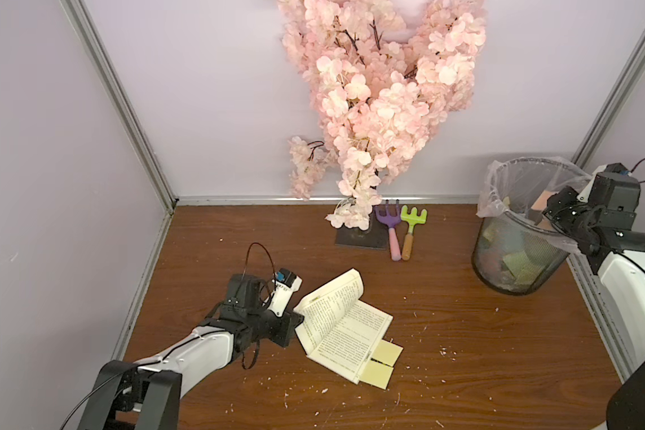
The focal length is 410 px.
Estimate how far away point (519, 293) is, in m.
1.011
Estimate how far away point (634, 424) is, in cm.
44.9
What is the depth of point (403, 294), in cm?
102.2
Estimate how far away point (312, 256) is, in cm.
110.6
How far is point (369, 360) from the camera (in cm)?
90.9
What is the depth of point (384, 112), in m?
0.636
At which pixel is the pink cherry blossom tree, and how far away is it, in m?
(370, 96), 0.674 m
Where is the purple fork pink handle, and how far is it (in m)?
(389, 219), 1.184 m
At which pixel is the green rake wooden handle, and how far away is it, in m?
(412, 217), 1.196 m
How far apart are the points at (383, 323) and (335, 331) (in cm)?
11.6
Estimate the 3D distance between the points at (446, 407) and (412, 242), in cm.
43.1
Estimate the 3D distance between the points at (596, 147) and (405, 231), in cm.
54.5
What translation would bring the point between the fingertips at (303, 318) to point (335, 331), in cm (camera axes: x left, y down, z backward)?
-7.2, 3.6, -3.5
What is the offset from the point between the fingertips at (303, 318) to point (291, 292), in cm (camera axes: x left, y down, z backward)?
1.7, -7.0, 7.8
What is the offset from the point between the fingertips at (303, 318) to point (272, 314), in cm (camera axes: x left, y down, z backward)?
5.3, -2.9, 9.9
